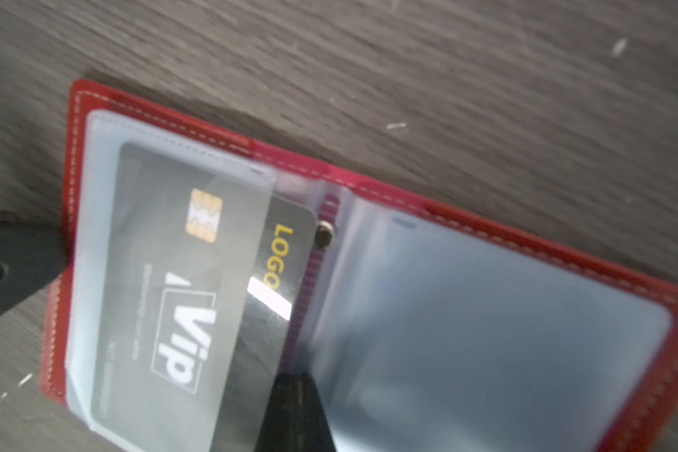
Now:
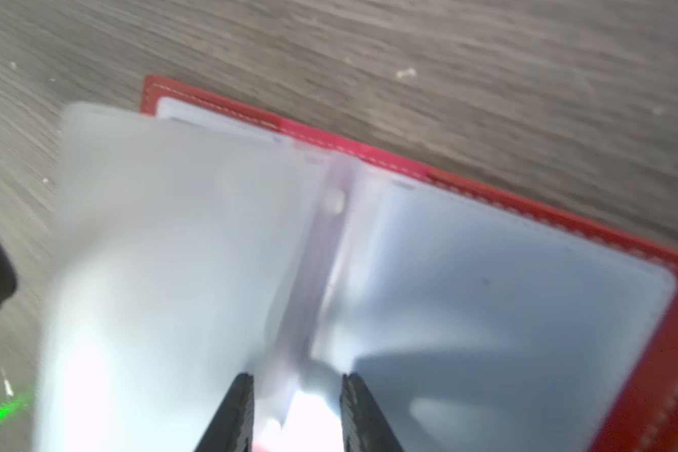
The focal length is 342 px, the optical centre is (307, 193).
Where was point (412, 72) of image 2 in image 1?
[403, 127]
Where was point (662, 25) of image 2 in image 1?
[643, 121]
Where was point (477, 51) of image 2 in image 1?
[472, 115]
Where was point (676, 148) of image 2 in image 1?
[637, 233]
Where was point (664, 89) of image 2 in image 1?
[635, 180]
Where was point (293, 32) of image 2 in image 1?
[268, 56]
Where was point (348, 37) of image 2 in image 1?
[334, 75]
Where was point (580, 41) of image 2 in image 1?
[571, 123]
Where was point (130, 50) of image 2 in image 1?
[39, 36]
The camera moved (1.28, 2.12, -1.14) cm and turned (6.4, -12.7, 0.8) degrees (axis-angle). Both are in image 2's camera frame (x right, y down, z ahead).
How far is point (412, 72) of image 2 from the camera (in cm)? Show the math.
Same point in image 1: (403, 127)
Lens distortion: small, but non-square pixels can throw off triangulation
Depth by eye ~ 8.3 cm
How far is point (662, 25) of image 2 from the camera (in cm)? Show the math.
Same point in image 1: (643, 121)
Lens distortion: small, but non-square pixels can throw off triangulation
Depth by eye ~ 6.2 cm
